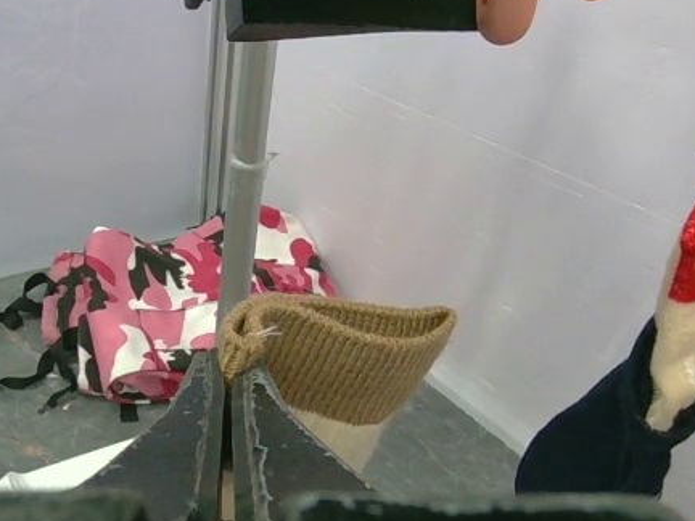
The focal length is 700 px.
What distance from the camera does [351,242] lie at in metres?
0.80

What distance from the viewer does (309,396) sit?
0.15 metres

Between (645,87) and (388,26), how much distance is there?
386mm

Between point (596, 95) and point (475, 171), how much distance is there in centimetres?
12.6

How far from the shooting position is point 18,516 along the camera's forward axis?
0.100 feet

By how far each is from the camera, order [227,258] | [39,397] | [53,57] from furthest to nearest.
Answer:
[53,57] → [39,397] → [227,258]

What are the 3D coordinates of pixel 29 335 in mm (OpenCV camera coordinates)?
(-320, 75, 658)

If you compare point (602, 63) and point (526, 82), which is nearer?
point (602, 63)

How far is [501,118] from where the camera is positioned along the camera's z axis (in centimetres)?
62.9

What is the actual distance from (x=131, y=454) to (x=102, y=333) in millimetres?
572

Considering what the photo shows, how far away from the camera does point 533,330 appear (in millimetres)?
644

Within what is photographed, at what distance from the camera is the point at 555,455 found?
0.28 m

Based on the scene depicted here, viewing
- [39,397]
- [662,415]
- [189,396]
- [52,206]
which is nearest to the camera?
[189,396]

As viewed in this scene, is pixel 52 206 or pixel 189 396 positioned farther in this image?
pixel 52 206

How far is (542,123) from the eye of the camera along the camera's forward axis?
1.975ft

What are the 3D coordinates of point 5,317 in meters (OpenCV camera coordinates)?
(-0.349, 0.058, 0.665)

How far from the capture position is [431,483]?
23.28 inches

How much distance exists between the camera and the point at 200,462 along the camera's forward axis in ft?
0.27

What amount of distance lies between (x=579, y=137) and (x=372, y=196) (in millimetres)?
239

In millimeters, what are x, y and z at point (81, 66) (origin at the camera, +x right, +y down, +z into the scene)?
(-308, -225, 774)

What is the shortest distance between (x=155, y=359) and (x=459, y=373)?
301 mm

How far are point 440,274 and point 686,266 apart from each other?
49.5 cm
